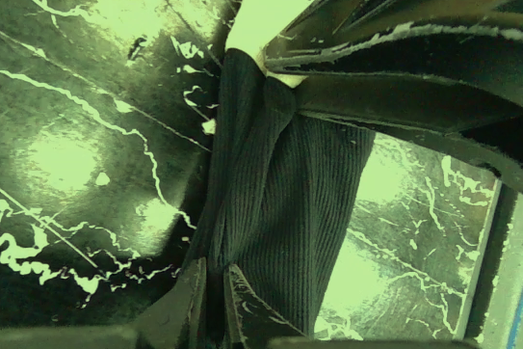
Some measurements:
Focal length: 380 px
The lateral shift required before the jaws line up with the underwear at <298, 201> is 3.4cm to the right.
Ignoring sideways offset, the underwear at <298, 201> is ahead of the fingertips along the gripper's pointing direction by 3.0cm.
